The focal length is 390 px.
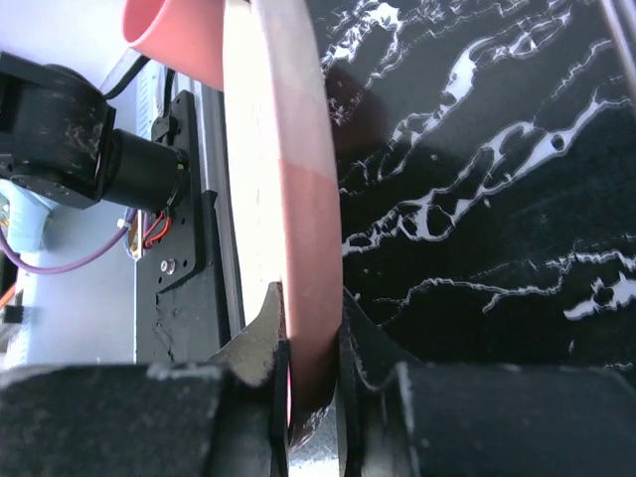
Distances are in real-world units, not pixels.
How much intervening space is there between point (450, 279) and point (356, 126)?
115 mm

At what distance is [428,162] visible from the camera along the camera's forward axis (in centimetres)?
20.5

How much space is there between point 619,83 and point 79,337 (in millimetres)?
540

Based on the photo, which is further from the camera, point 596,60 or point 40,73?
point 40,73

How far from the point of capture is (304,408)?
0.103 metres

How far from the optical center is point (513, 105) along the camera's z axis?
182 mm

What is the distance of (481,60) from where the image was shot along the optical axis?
19.8 cm

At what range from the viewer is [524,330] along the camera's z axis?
0.527 feet

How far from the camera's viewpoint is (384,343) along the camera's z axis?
0.089m

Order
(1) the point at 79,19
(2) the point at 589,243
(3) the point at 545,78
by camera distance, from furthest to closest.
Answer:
1. (1) the point at 79,19
2. (3) the point at 545,78
3. (2) the point at 589,243

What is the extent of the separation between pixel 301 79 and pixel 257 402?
0.070 metres

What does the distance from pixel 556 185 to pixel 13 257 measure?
51.4 centimetres

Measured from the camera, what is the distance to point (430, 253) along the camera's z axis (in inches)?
7.66

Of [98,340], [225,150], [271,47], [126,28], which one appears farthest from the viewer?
[98,340]

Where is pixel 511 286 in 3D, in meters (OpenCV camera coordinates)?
(0.082, 0.019, 0.167)

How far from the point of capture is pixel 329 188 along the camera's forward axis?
3.52 inches

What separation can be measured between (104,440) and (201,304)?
0.293m

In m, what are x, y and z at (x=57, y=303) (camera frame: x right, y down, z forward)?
(-0.366, 0.084, 0.532)

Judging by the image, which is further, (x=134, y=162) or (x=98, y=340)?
(x=98, y=340)

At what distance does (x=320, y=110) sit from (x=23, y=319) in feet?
2.390

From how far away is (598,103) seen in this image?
0.524 ft

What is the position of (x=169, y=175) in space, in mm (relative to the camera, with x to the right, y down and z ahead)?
(-133, -59, 338)
